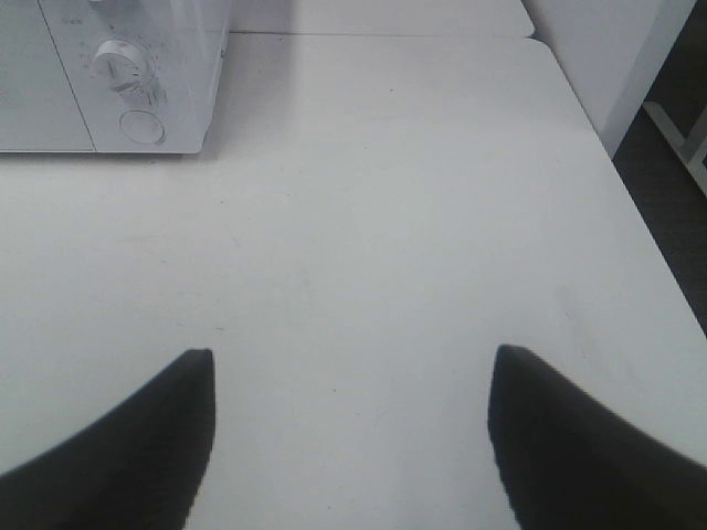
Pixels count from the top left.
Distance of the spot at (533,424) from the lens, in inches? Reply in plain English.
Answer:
3.9 inches.
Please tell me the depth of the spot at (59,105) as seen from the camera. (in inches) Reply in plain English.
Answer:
18.3 inches from the camera.
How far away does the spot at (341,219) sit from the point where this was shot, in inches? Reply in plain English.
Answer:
Somewhere near 19.0 inches.
